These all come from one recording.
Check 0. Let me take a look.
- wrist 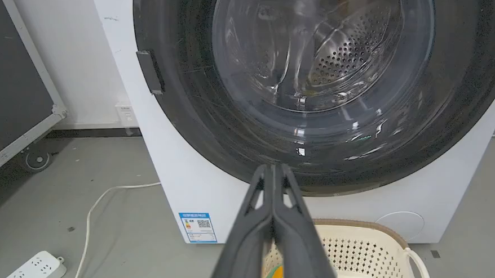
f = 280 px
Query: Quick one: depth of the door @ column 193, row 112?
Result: approximately 17.3 inches
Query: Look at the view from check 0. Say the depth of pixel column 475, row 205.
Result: approximately 26.8 inches
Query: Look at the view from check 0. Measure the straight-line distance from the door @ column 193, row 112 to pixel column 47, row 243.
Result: approximately 26.9 inches
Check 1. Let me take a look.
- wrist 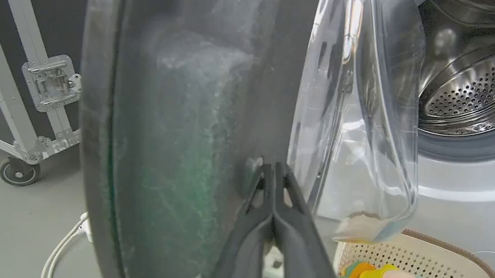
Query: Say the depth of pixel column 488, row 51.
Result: approximately 25.0 inches
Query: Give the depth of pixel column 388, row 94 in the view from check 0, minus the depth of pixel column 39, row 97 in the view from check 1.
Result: -12.0 inches
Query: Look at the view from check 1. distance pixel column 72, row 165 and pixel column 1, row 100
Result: approximately 16.4 inches
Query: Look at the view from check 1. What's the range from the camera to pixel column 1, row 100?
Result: approximately 26.7 inches
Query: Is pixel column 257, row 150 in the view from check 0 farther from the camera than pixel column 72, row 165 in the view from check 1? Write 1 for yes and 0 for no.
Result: 0
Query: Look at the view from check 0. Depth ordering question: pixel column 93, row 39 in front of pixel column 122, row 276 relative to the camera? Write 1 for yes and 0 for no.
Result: 0
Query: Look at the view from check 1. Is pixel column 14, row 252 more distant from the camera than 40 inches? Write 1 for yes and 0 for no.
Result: 0
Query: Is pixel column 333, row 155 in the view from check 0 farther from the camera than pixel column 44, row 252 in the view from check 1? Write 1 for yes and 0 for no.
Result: 0
